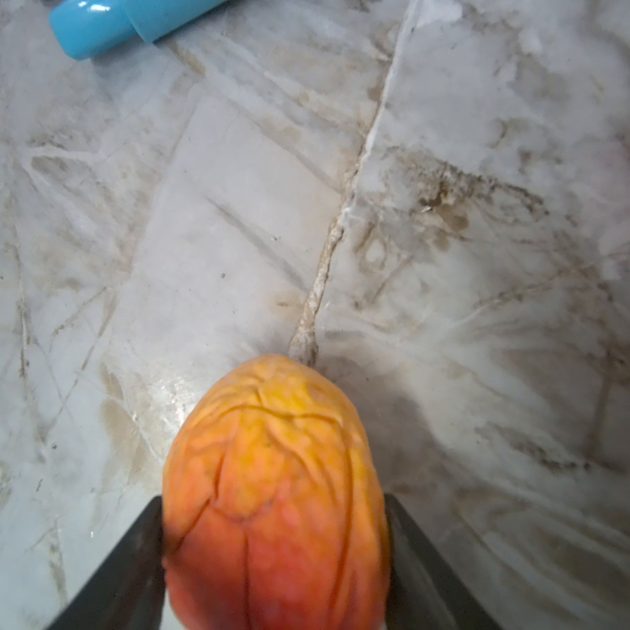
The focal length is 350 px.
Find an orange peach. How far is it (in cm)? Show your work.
Position in the image: (269, 463)
Endpoints: (163, 492), (381, 492)
Size in pixels = 381 − 163 = 218 px
Actual size ≈ 4.8 cm
Distance = focal length × actual size ÷ size in pixels = 350 × 4.8 ÷ 218 = 7.7 cm
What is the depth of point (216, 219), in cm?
15.0
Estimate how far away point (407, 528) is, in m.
0.075
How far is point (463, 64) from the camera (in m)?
0.141
